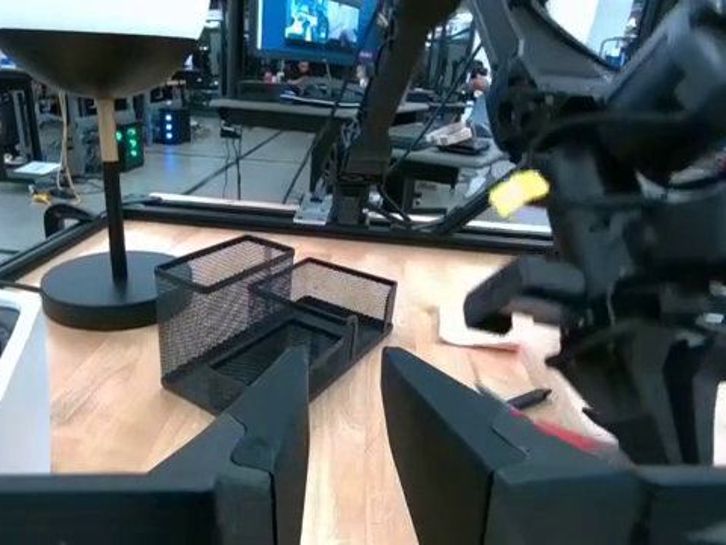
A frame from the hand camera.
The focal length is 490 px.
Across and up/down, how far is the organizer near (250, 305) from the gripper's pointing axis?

Left: 2.0 inches and down: 4.3 inches.

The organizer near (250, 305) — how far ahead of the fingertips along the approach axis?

~11.2 inches.

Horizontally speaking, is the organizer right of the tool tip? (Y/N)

N.

